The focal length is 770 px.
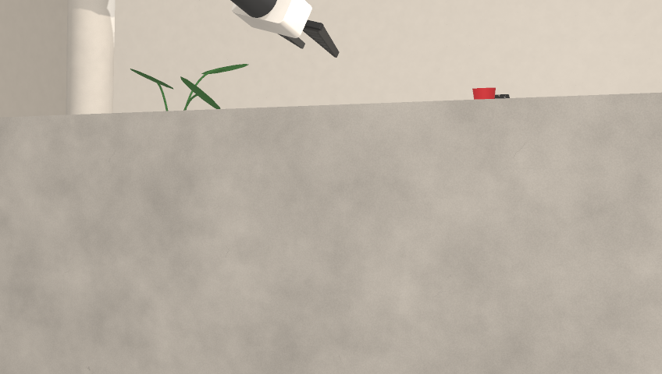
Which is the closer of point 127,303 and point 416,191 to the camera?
point 416,191

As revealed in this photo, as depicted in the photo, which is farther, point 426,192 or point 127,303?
point 127,303

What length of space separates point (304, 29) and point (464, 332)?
0.598m

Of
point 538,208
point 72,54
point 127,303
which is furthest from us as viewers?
point 72,54

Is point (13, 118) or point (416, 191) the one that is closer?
point (416, 191)

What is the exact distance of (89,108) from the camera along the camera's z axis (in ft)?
3.029

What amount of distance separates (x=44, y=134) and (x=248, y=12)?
406 mm

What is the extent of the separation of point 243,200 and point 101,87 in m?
0.454

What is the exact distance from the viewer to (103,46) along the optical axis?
3.044 ft

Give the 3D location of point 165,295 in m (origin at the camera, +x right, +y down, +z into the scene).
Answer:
(-0.126, 0.083, 0.583)

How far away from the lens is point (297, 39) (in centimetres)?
109.5

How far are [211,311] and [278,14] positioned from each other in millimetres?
491

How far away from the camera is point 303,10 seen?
0.971 meters

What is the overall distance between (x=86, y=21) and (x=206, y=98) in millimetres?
463

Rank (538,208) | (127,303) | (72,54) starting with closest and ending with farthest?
(538,208) < (127,303) < (72,54)

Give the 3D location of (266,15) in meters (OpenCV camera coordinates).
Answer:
(-0.081, -0.214, 0.960)

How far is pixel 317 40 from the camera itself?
3.381 ft

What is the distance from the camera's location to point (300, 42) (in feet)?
3.617

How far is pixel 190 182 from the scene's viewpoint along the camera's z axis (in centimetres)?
56.5

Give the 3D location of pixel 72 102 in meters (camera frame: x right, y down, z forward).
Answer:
(-0.311, -0.102, 0.926)

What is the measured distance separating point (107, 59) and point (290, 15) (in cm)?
23.1

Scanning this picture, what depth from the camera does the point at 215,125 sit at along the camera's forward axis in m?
0.553

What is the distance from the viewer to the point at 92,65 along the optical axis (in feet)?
3.024
